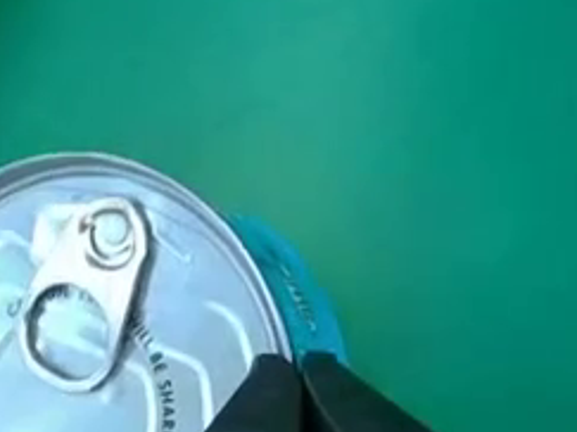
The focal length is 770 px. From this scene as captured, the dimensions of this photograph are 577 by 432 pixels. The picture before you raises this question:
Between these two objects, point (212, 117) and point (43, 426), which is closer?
point (43, 426)

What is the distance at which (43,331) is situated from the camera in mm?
120

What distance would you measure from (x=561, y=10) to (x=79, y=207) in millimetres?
124

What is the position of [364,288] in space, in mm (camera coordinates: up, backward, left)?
(-16, -168, -16)

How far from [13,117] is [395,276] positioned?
0.316ft

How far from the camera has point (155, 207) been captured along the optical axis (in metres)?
0.122

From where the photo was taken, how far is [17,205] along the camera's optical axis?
12.6 cm

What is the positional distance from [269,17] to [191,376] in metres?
0.101

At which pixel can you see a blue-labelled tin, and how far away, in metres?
(67, 390), 0.116 metres

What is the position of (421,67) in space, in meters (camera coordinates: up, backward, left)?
(0.034, -0.183, -0.030)

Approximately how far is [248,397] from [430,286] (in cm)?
8.6

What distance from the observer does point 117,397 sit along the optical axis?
11.6 centimetres

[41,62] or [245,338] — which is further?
[41,62]

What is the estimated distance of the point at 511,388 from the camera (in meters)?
0.162

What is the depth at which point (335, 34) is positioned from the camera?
18.5cm

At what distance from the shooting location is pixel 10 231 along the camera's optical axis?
0.411 feet

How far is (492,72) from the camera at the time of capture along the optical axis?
0.182m

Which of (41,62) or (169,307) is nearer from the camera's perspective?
(169,307)
